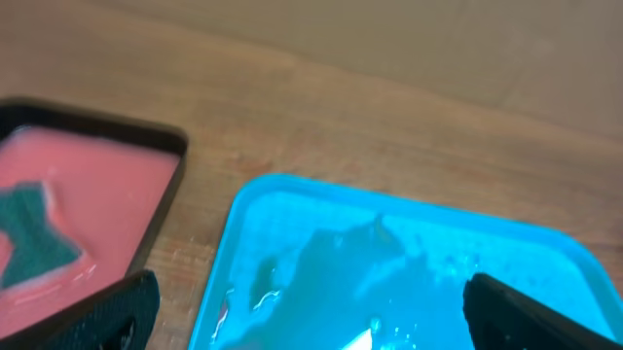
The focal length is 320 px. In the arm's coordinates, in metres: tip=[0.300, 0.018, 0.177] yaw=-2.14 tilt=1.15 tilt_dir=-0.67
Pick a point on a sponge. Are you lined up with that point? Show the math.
Sponge: at (44, 252)
Where the gripper would land if lowered vertically: below the image
Offset right in the image ≈ -0.167 m
Offset up in the image ≈ 0.068 m
Image right, in the arm's axes = (cos(yaw), sin(yaw)) = (cos(-2.14), sin(-2.14)) = (-0.539, -0.842)
Image up, in the arm's axes = (-sin(yaw), cos(yaw)) = (0.842, -0.539)
Move = offset right × image right + offset up × image up = -0.167 × (-0.539, -0.842) + 0.068 × (0.842, -0.539) = (0.147, 0.104) m
Goal = tip + move = (0.300, 0.018) + (0.147, 0.104) = (0.447, 0.122) m
Distance to move = √(0.147² + 0.104²) = 0.180 m
Lined up (within 0.02 m)? 0.180 ≥ 0.02, so no
